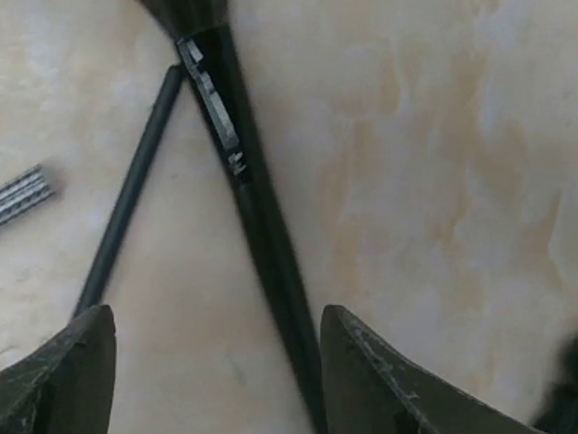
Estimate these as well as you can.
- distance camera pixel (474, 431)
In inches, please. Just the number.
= 3
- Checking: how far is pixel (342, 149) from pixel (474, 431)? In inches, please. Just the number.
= 4
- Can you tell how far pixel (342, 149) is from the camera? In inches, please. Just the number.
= 7
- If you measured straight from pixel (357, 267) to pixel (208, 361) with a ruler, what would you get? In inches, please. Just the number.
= 2
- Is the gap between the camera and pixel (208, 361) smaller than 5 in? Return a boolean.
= False
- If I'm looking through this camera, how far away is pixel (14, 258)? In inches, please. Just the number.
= 7
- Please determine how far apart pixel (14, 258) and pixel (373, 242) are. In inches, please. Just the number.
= 4
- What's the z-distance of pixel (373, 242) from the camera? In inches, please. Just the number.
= 7
